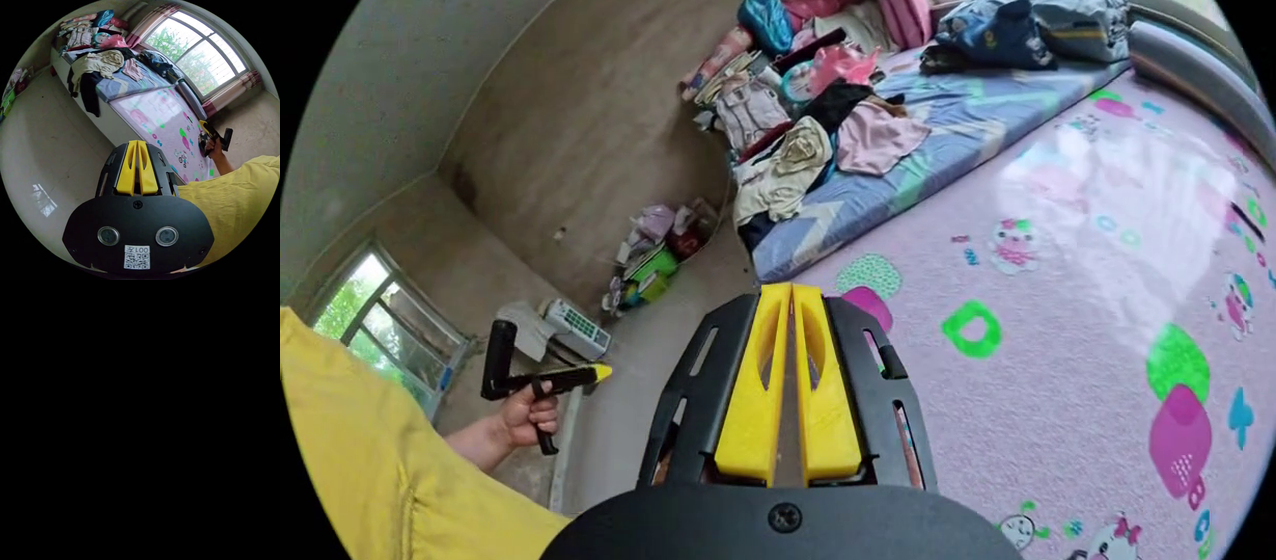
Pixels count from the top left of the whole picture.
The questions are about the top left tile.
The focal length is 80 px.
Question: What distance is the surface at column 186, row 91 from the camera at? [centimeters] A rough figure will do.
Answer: 154 cm

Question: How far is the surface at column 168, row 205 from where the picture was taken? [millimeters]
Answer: 45 mm

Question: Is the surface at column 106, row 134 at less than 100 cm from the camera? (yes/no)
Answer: Yes

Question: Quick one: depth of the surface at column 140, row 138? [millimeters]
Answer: 564 mm

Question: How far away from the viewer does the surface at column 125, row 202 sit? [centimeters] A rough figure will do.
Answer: 5 cm

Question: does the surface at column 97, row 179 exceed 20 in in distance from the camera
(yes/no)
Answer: Yes

